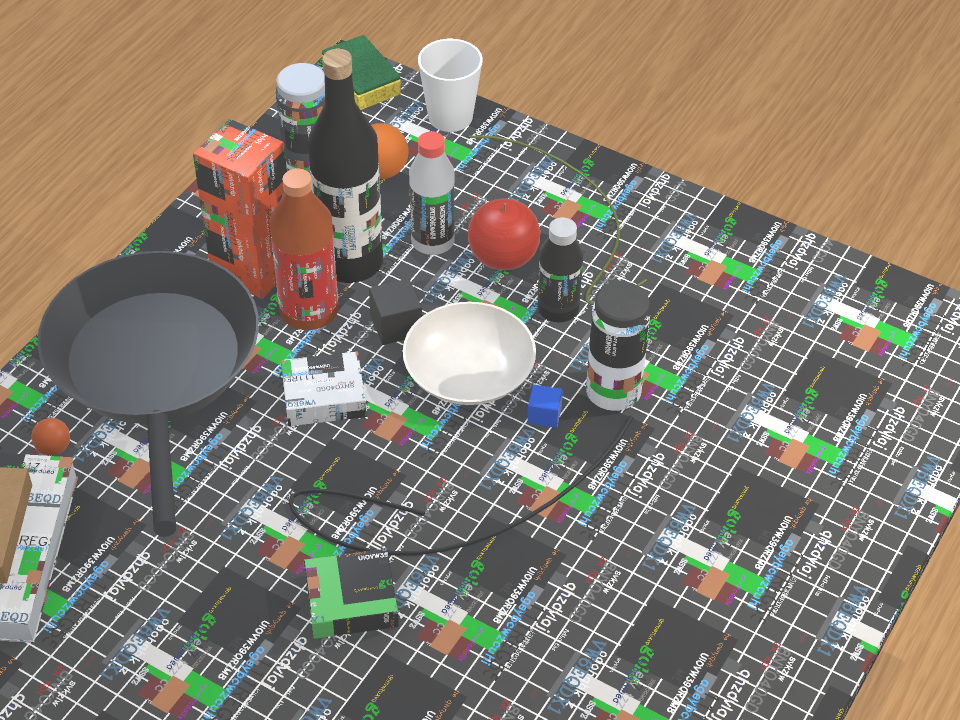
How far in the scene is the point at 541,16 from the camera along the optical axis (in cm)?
374.5

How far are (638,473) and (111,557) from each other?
21.72 inches

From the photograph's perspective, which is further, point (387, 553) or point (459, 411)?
point (459, 411)

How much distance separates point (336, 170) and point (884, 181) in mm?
1725

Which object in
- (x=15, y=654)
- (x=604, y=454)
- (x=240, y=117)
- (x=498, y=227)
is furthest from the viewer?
(x=240, y=117)

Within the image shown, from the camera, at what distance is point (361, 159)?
197.1 cm

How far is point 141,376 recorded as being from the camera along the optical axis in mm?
2008

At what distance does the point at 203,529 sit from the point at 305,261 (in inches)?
12.26

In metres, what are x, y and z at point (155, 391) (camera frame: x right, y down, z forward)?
(-0.353, 0.034, 1.994)

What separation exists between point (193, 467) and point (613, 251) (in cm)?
55.8

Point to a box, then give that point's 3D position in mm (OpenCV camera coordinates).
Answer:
[241,201], at (-258, -172, 1981)

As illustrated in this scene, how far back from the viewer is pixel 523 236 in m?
2.071

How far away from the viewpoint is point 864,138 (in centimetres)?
351.0

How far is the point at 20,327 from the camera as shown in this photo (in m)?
3.176

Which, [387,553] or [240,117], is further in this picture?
[240,117]

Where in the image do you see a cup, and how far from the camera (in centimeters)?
(450, 82), 220.2 centimeters

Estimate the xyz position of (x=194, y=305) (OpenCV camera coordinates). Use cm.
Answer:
(-32.4, -6.2, 207.7)

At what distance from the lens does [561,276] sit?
79.24 inches

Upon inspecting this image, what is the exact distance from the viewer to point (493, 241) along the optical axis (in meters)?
2.069
